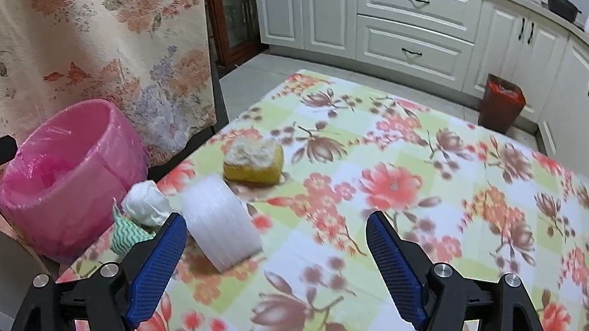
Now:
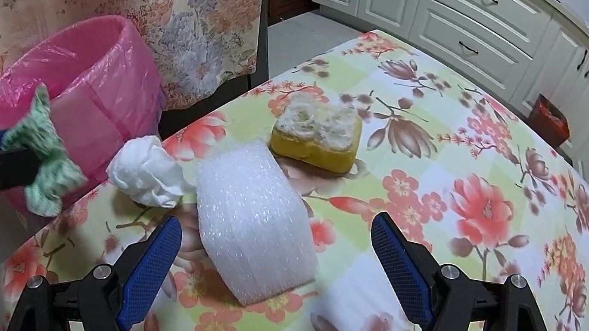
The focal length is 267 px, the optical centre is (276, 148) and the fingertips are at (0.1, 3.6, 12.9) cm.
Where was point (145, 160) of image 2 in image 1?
[145, 196]
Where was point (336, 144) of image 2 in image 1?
[263, 165]
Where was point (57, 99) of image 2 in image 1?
[78, 167]
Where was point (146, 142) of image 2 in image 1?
[146, 184]
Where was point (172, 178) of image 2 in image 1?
[163, 207]
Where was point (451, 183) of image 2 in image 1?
[359, 173]
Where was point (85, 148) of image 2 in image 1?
[100, 199]
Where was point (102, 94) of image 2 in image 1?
[108, 160]
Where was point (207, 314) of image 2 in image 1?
[200, 284]
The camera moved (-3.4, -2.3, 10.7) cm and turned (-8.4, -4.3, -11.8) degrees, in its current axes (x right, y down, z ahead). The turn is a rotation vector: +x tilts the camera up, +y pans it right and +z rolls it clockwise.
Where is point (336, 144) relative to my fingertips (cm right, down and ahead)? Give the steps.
Same point in image 1: (263, 165)
Lens distortion: small
Corrected for the turn = (263, 165) rotated by (8.4, 4.3, 11.8) degrees = (284, 125)
Parallax in x = 284 - 336 = -52 px
Pixels from centre = 284 - 276 = 8 px
Depth = (focal length * move right - pixels from centre * move ahead) / parallax = (267 * (-3.4) - 8 * 10.7) / (-52) = (-907.8 - 85.6) / (-52) = -993.4 / (-52) = 19.1 cm
Right of the camera = (x - centre x) * depth / focal length = (336 - 276) * 19.1 / 267 = 4.3 cm
Down from the camera = (y - centre y) * depth / focal length = (144 - 148) * 19.1 / 267 = -0.3 cm
From the fingertips = (right, down, depth) - fingertips = (4.3, -0.3, 19.1) - (0.1, 3.6, 12.9) = (4.2, -3.9, 6.2) cm
Between the fingers? no
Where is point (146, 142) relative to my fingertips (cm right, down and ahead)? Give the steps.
Same point in image 1: (146, 184)
Lens distortion: too large to triangulate
Depth by eye: about 17.1 cm
Right of the camera: about -9.1 cm
Down from the camera: about -0.4 cm
From the fingertips = (right, down, depth) - fingertips = (-9.1, -0.4, 17.1) - (0.1, 3.6, 12.9) = (-9.2, -4.0, 4.2) cm
Between the fingers? no
